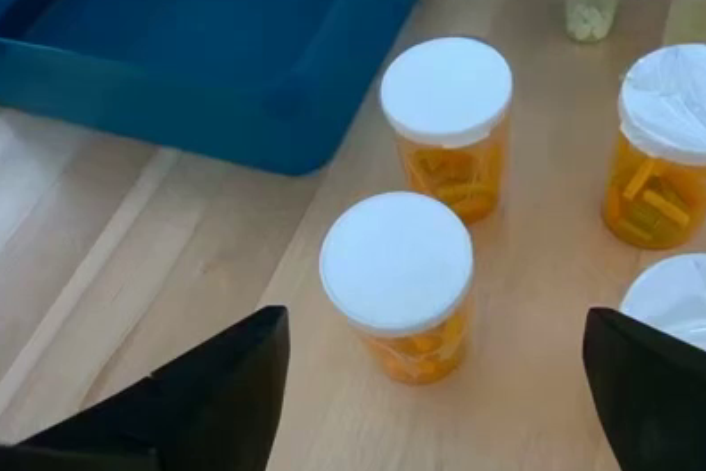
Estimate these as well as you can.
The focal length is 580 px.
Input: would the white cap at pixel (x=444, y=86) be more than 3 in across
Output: No
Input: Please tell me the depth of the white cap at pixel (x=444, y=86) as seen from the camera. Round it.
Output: Approximately 8 in
